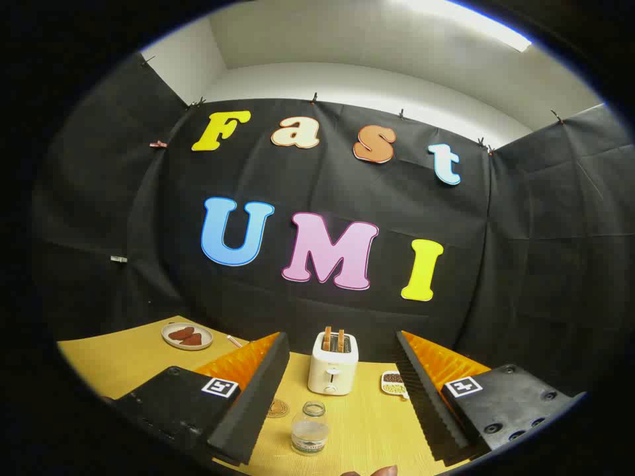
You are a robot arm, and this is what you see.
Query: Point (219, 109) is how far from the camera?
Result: 967 mm.
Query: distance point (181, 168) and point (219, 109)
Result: That's roughly 478 mm.
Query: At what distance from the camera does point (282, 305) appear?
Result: Around 780 mm.
